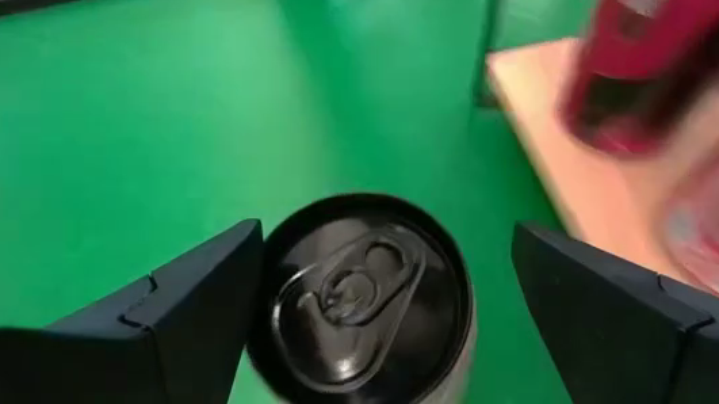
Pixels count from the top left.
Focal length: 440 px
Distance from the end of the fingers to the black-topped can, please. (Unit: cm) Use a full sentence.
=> Measured at the fingertips, my distance to the black-topped can is 2.4 cm.
